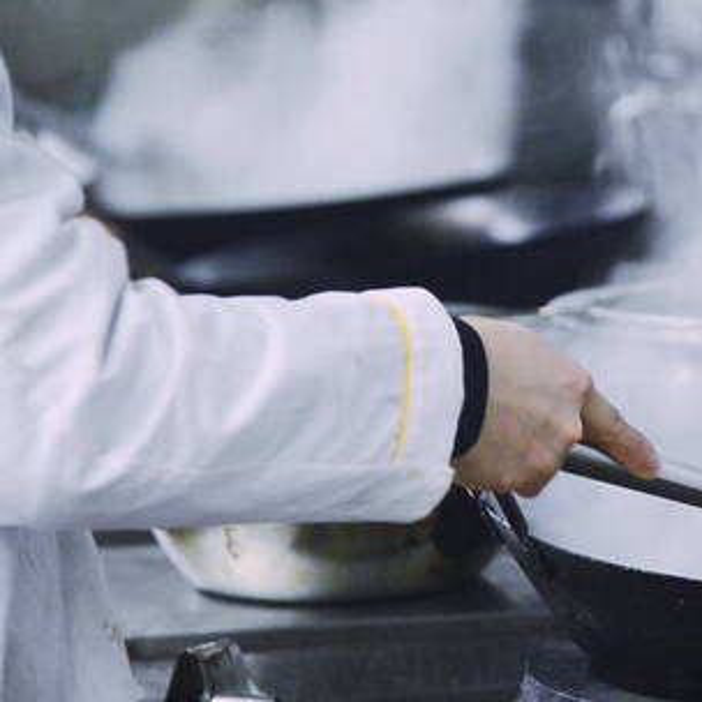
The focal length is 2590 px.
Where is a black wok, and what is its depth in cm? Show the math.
Pixel: (269, 218)
Edges: (93, 213), (499, 181)
Size in pixels = √((499 - 93)² + (213 - 181)²) = 407 px
Real size ≈ 40.1 cm
Distance from the camera = focal length × real size / size in pixels = 2590 × 40.1 / 407 = 255.2 cm
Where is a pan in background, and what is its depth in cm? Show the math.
Pixel: (442, 250)
Edges: (165, 273), (645, 227)
Size in pixels = √((645 - 165)² + (273 - 227)²) = 482 px
Real size ≈ 45.3 cm
Distance from the camera = focal length × real size / size in pixels = 2590 × 45.3 / 482 = 243.4 cm
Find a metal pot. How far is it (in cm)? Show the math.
Pixel: (335, 557)
Edges: (174, 564), (495, 548)
Size in pixels = √((495 - 174)² + (564 - 548)²) = 321 px
Real size ≈ 19.7 cm
Distance from the camera = focal length × real size / size in pixels = 2590 × 19.7 / 321 = 159.0 cm
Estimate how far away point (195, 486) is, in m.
1.124
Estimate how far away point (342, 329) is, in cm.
114.7
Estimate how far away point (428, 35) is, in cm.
254.2
